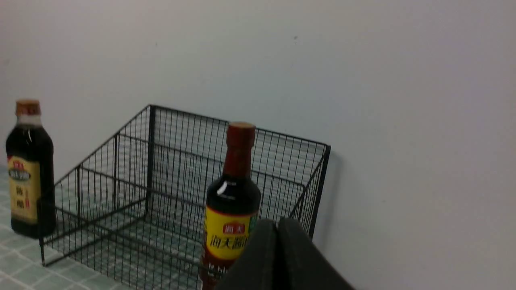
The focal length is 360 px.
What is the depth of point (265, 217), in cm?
66.0
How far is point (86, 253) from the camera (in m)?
0.618
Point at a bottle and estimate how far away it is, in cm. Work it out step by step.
Position in the image: (29, 146)
Endpoints: (27, 100), (32, 237)
Size in the image = sqrt((32 - 27)^2 + (237 - 100)^2) = 137 px
Physical size: about 23.9 cm
Depth = focal length * physical size / size in the image = 360 * 23.9 / 137 = 62.8 cm
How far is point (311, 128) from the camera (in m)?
0.588
